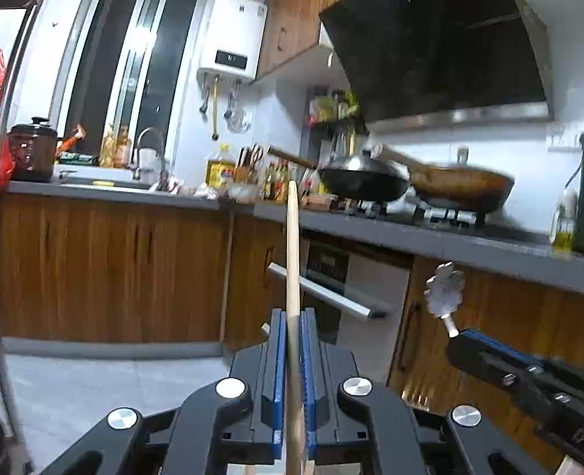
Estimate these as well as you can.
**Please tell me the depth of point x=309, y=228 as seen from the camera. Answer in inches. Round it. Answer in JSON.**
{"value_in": 40}

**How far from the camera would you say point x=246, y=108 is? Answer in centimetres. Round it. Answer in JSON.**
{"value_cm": 207}

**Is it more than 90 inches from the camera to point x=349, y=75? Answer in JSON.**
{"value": false}

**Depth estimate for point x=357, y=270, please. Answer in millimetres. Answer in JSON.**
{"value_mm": 806}

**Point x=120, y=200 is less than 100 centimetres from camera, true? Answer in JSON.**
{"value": false}

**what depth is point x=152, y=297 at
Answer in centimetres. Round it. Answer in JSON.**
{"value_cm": 145}

